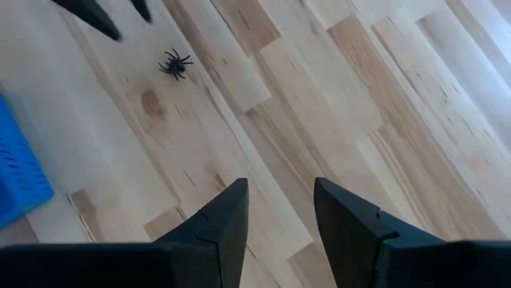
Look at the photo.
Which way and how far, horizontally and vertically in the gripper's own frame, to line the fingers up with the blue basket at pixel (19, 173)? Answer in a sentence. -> Move the gripper 21.1 centimeters to the left and 4.2 centimeters down.
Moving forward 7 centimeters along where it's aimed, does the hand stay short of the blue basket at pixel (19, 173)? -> Yes.
